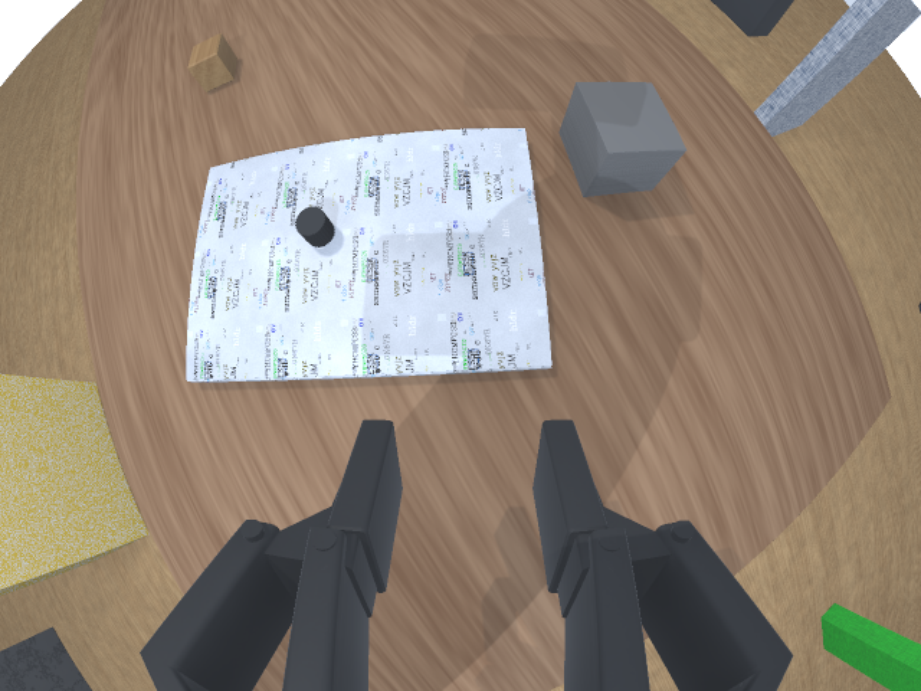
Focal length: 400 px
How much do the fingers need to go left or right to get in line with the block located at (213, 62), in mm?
194 millimetres left.

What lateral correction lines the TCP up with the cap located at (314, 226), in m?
0.078 metres left.

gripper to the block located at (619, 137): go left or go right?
Right.

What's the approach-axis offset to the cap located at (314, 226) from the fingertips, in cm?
Approximately 11.4 centimetres.

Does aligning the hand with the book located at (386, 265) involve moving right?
Nope.

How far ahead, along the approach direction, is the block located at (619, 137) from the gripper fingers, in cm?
Approximately 12.2 centimetres.

